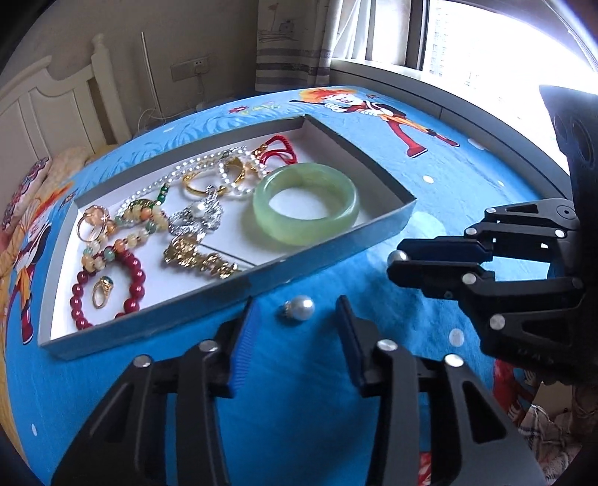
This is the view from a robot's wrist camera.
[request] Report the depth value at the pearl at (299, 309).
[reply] 12.0 cm
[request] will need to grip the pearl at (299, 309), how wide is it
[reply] 1.6 cm
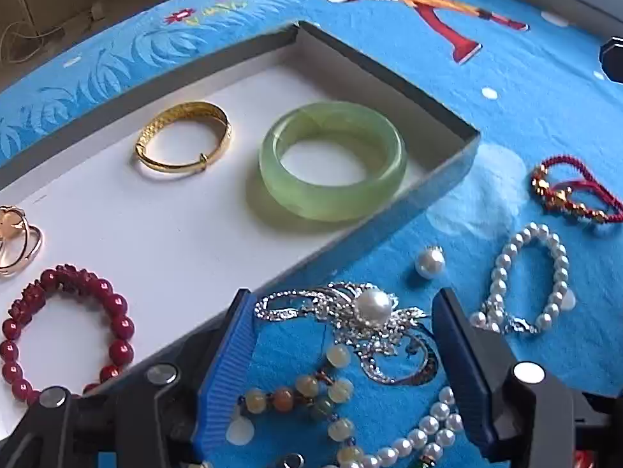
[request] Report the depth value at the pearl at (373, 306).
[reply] 11.4 cm
